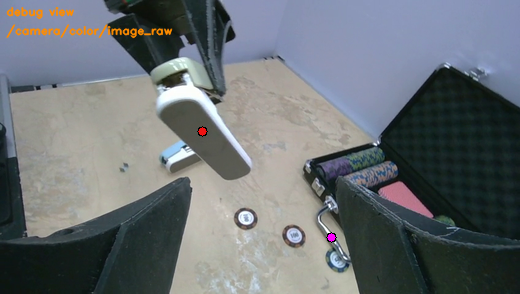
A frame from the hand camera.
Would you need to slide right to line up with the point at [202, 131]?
No
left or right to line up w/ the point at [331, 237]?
right
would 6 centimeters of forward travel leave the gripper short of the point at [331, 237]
Yes
